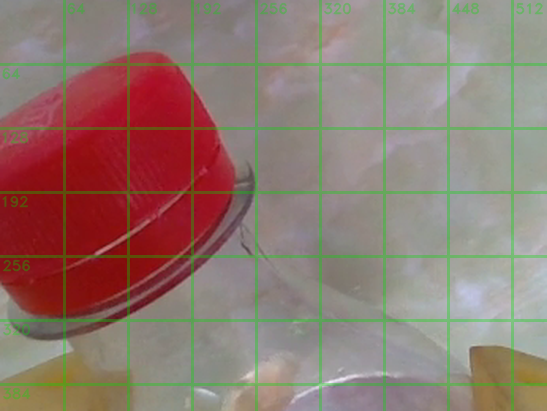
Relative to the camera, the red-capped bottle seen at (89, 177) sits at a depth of 65mm.
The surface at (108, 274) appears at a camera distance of 68mm.
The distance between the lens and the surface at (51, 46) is 172mm.
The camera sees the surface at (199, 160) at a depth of 71mm.
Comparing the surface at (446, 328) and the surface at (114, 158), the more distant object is the surface at (446, 328).
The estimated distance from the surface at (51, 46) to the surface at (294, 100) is 72mm.
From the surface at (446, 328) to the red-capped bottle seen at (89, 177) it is 159mm.
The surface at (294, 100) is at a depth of 184mm.
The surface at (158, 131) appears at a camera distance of 68mm.
